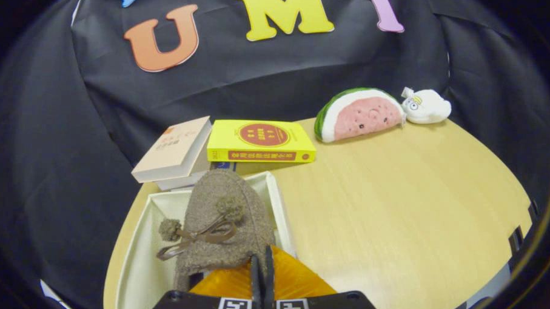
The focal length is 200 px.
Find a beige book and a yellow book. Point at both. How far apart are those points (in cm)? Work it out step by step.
Beige book: pixel (174, 149), depth ≈ 48.2 cm
Yellow book: pixel (260, 141), depth ≈ 48.3 cm
Offset in the image plane ≈ 23.5 cm
Depth offset = 48.3 - 48.2 = 0.1 cm
Distance = √(offset in the image plane² + depth offset²) = √(23.5² + 0.1²) = 23.5 cm
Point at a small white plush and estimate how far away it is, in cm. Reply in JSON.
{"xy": [425, 106], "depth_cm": 48.0}
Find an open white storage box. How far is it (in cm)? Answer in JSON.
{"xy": [134, 261], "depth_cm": 16.7}
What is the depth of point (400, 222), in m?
0.28
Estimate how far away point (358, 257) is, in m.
0.25
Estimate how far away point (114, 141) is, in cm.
70.8
